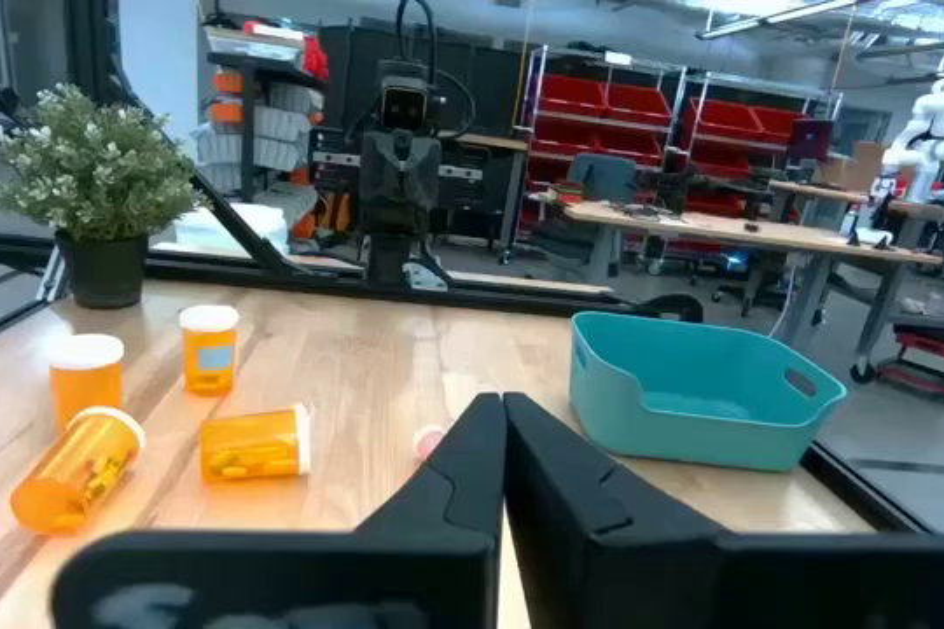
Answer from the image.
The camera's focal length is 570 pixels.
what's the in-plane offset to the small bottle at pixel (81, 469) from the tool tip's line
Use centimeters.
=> Aiming the tool tip at the small bottle at pixel (81, 469) without moving forward requires 21.2 cm to the left and 13.2 cm down.
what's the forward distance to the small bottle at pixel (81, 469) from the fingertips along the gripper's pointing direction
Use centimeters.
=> The fingertips would draw even with the small bottle at pixel (81, 469) after a forward move of 16.5 cm.
